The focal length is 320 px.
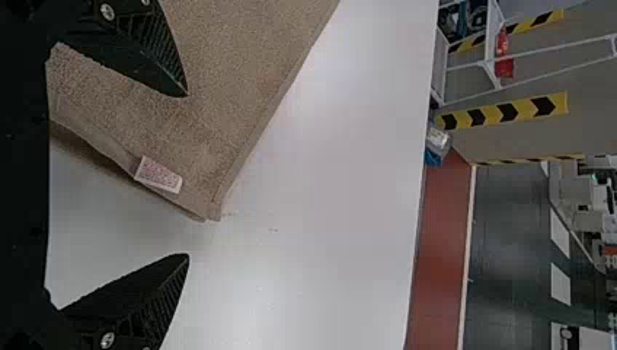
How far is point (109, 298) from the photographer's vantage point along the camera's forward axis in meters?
0.132

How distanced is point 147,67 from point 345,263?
0.943 ft

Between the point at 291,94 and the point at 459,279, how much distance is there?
2.692 metres

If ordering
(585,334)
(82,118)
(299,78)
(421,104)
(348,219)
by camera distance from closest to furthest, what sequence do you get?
(82,118) < (299,78) < (348,219) < (421,104) < (585,334)

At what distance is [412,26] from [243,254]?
0.453 metres

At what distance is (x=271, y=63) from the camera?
296 millimetres

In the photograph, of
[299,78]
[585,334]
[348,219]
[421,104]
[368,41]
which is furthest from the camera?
[585,334]

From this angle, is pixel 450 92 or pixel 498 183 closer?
pixel 450 92

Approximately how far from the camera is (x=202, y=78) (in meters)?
0.251

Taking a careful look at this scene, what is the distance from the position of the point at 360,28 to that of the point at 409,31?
14.1 cm

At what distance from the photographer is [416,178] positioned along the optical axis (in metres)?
0.497

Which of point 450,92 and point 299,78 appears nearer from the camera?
point 299,78

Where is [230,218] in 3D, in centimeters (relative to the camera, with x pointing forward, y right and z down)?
(26.8, -7.0, 3.8)

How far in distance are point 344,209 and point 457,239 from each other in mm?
2530

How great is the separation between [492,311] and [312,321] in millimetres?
3452

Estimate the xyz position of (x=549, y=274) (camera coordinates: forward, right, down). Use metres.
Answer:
(4.960, 3.743, 1.603)

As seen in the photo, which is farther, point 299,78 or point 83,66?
point 299,78

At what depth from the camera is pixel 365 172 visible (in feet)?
1.328

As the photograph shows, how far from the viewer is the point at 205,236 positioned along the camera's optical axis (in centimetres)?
25.2

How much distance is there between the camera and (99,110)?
19.0 centimetres

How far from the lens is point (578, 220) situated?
6.364m

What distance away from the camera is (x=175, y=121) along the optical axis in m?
0.235

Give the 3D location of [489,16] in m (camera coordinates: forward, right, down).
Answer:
(1.916, 1.080, -0.959)
